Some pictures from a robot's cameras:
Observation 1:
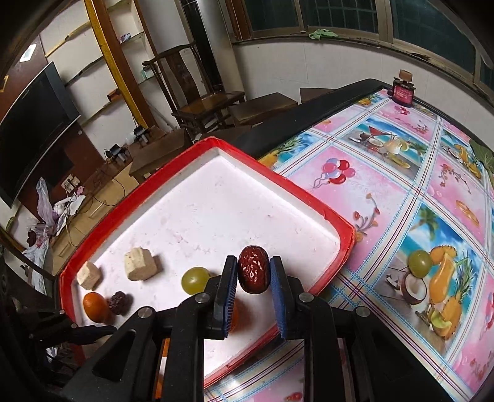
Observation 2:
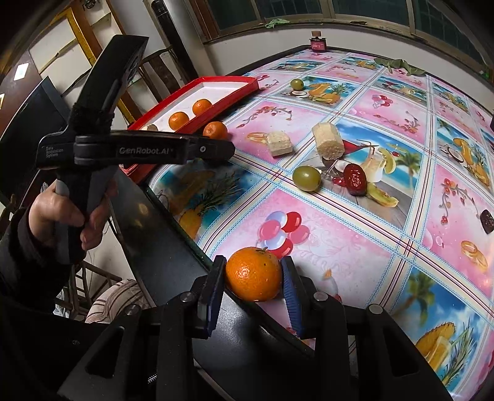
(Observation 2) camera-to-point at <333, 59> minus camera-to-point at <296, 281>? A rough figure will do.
12 inches
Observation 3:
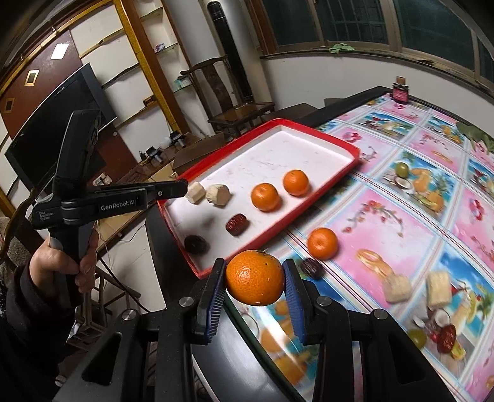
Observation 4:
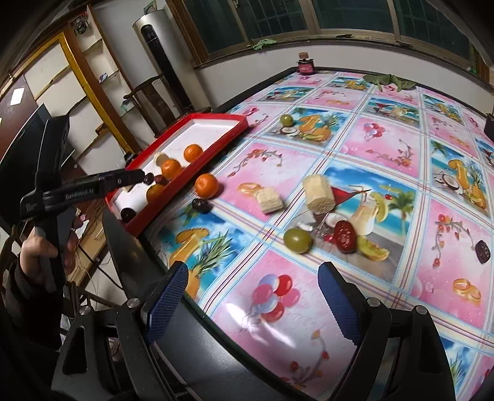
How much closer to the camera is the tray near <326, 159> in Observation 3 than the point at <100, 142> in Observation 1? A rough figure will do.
39 inches
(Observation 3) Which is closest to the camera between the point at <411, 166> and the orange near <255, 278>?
the orange near <255, 278>
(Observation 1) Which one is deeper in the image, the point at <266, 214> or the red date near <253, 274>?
the point at <266, 214>
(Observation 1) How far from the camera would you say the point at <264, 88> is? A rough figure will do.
62 inches
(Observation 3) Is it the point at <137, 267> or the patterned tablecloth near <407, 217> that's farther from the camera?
the point at <137, 267>
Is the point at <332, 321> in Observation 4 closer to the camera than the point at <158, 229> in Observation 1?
yes
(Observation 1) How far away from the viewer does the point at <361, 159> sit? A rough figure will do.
8 inches
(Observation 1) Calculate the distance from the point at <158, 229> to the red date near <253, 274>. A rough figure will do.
5 inches
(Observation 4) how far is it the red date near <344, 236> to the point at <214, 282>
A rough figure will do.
5 inches
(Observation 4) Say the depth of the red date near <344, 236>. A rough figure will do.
6 inches
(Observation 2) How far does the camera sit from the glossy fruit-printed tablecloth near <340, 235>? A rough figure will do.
6 inches
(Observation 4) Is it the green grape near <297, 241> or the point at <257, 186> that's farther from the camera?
the point at <257, 186>
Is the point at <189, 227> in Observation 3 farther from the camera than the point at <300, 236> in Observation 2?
yes
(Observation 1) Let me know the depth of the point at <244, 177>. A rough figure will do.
8 inches
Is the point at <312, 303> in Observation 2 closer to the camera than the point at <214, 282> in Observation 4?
yes
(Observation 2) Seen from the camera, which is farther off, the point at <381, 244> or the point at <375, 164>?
the point at <375, 164>
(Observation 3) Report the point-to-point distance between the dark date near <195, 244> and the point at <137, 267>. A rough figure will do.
56 inches
